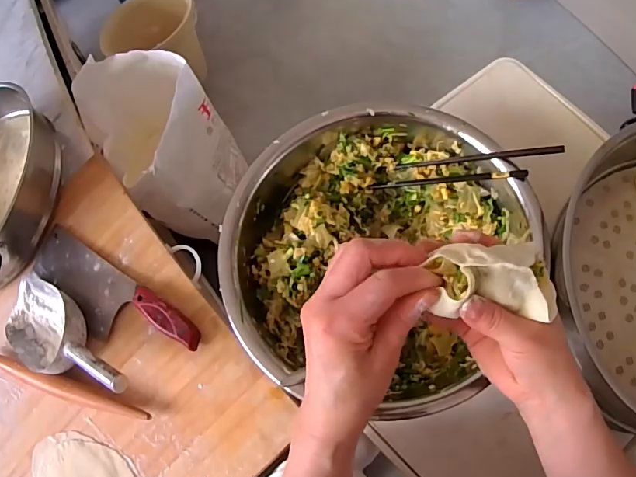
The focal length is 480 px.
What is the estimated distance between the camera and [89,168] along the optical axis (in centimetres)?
65.9

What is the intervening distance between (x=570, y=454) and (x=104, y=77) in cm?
80.8

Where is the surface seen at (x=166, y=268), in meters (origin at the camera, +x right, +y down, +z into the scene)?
(-0.189, 0.038, 0.573)

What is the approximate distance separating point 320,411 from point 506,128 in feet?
1.541

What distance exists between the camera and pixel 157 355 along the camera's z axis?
1.770 feet

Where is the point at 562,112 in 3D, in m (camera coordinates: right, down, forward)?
(0.338, -0.178, 0.589)

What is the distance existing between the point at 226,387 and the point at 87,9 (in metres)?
1.534

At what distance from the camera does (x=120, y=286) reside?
567mm

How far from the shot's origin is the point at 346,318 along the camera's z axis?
28.2cm

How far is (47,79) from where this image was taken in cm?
78.4

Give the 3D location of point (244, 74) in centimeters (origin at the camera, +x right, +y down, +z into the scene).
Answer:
(-21.3, -44.9, 126.3)

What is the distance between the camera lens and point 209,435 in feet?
1.622

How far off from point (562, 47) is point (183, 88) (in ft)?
3.359

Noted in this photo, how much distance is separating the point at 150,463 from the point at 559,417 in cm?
44.3

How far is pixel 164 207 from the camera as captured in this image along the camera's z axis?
79.0 centimetres

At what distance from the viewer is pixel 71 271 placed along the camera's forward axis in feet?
1.940

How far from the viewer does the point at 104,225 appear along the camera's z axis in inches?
24.25
